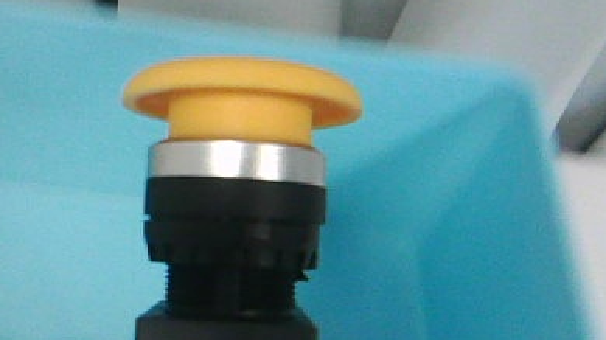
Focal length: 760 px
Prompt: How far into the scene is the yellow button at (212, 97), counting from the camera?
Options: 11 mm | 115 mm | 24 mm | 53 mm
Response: 115 mm

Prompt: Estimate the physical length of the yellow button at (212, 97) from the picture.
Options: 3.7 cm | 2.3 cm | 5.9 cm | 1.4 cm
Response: 3.7 cm

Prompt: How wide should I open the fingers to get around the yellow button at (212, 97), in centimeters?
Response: 1.2 cm

